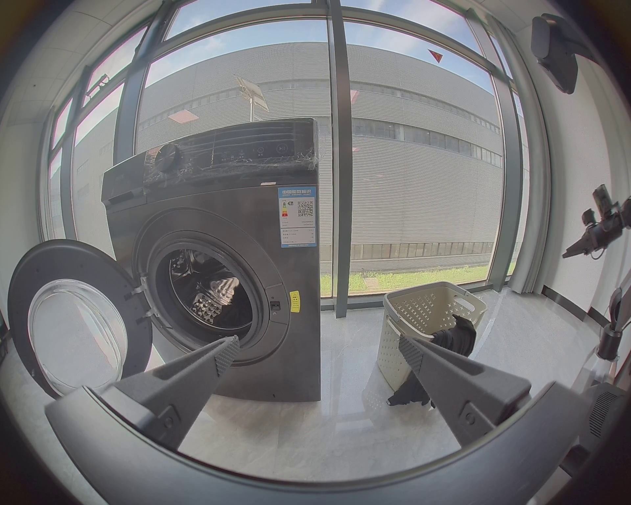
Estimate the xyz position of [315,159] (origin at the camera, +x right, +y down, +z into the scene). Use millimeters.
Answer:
(1, -159, 270)

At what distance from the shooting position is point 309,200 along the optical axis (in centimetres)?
29.8

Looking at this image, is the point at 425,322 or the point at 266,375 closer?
the point at 266,375

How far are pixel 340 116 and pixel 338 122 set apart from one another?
3.4cm

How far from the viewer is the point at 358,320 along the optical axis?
0.990 metres

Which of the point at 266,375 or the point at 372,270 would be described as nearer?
the point at 266,375

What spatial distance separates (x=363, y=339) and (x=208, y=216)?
89.2cm

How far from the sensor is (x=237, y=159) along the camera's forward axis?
10.32 inches

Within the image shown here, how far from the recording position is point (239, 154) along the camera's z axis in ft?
0.856

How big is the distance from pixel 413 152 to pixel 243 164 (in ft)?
3.369

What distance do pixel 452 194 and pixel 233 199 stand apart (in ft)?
4.276

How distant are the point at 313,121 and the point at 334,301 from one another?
3.155 feet

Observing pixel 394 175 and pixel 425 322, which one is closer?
pixel 425 322

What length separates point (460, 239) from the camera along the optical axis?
1054 mm

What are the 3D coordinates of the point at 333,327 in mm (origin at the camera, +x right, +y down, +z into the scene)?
(108, 438, 945)

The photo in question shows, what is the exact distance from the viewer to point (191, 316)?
45.7 centimetres

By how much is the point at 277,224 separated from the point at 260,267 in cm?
9.9

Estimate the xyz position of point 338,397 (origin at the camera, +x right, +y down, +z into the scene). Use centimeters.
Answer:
(9.3, 56.2, 53.0)

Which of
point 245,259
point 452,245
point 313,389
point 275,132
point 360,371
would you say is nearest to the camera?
point 275,132

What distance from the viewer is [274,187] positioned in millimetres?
287

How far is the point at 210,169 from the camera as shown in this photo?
26.3cm

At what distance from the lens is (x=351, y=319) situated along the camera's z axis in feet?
3.291

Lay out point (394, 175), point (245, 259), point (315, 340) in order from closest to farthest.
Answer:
point (245, 259)
point (315, 340)
point (394, 175)
